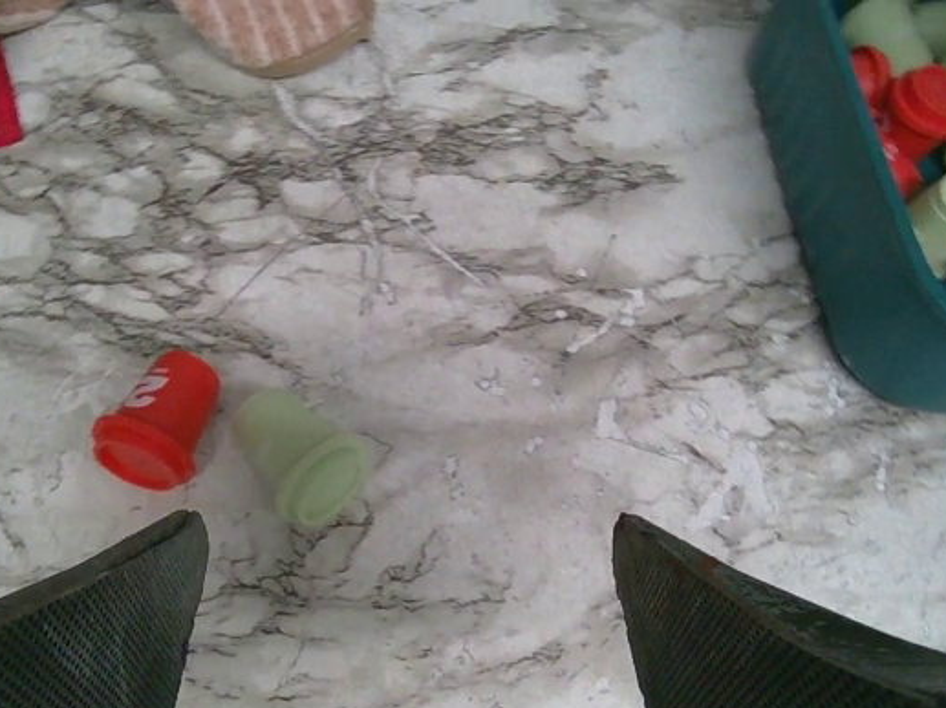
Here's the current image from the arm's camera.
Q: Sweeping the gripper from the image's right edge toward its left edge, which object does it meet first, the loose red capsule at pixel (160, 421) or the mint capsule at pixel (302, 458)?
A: The mint capsule
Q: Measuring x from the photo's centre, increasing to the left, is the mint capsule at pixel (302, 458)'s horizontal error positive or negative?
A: Positive
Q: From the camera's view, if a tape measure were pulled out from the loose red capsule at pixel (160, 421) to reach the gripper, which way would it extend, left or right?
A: Right
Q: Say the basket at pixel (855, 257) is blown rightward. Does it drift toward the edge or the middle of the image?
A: The edge
